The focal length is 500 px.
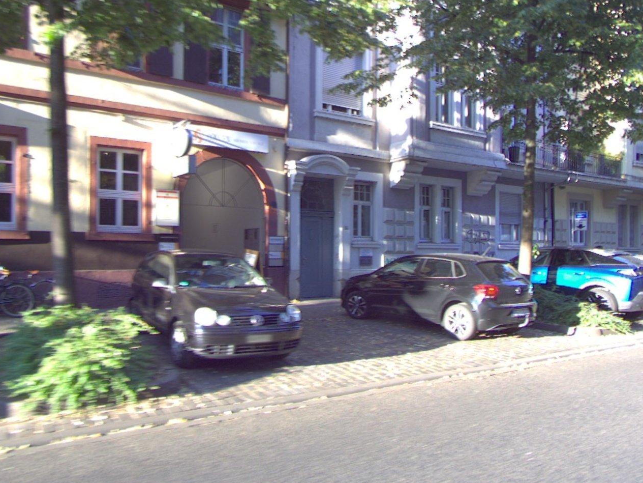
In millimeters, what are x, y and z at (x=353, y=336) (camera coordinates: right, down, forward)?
(521, 1563, 8725)

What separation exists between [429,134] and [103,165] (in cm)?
1000

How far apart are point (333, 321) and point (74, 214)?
604cm

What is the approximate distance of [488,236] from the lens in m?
19.3

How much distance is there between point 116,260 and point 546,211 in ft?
57.1

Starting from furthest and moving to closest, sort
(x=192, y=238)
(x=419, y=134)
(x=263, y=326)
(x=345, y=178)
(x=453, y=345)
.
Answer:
(x=192, y=238)
(x=419, y=134)
(x=345, y=178)
(x=453, y=345)
(x=263, y=326)

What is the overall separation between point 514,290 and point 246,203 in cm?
829

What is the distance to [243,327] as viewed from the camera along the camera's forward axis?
5.92 meters

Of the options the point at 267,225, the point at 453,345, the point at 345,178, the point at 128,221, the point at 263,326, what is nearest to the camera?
the point at 263,326

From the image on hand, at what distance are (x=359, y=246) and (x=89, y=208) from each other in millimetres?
8001

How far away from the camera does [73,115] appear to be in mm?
10563

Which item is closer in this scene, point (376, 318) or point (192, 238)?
point (376, 318)

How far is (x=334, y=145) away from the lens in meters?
14.7

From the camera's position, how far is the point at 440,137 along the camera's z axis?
54.3 ft

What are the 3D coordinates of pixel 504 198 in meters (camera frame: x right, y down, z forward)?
(6.95, -1.58, 20.19)

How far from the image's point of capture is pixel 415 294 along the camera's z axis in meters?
9.70

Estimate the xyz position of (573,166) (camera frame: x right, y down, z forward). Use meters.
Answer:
(10.03, -2.89, 21.45)

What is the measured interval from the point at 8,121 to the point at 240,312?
7.43m

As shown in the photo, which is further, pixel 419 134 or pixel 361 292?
pixel 419 134

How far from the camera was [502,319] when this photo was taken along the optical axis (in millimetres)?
9008

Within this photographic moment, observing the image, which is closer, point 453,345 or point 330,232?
point 453,345

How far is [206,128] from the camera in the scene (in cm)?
1231

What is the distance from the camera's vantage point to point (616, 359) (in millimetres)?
7829
